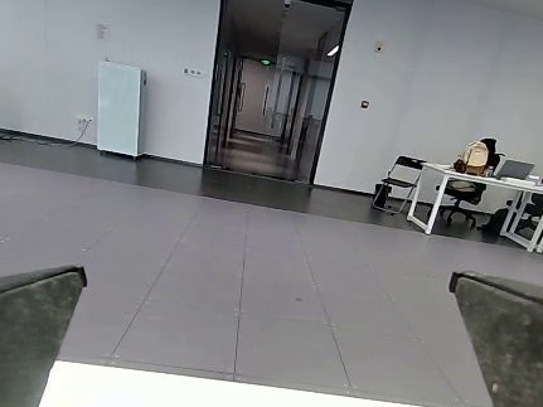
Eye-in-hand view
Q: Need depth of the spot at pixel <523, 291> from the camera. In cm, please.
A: Roughly 7.2 cm
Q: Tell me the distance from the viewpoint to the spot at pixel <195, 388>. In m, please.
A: Roughly 0.368 m
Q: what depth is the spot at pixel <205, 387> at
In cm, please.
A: Roughly 37.2 cm
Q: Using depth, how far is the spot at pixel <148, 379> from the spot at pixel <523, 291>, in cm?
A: Roughly 38.0 cm
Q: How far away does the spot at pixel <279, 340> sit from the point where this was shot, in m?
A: Roughly 1.560 m
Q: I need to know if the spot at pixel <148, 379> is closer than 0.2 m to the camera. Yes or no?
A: No
